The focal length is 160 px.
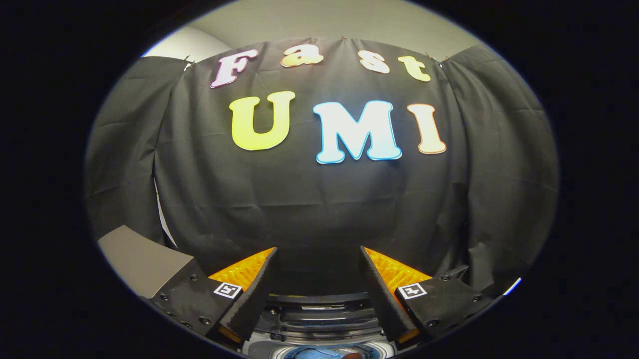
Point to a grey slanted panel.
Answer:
[142, 259]

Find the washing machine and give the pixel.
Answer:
[324,321]

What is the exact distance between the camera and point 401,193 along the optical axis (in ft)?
2.163

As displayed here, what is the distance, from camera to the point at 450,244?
2.238 ft

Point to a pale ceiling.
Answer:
(329, 20)

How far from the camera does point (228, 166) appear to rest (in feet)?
2.167

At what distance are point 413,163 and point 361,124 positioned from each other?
301 millimetres

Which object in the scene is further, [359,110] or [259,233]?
[259,233]

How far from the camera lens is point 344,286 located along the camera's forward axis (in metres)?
0.721

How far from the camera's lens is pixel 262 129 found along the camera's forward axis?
0.658 m

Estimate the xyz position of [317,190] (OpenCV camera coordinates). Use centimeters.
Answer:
(-2.6, 1.7, 66.8)

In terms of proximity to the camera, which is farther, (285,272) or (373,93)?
(285,272)

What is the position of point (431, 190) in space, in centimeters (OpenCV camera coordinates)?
(50.7, 2.3, 65.7)

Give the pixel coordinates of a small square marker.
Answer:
(227,290)

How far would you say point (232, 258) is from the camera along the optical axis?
702 mm

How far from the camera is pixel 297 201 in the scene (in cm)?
67.7

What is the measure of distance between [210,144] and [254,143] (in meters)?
0.240

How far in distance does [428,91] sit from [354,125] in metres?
0.544

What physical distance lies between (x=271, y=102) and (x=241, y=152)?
30.1 centimetres

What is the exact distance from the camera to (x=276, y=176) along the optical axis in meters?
0.673
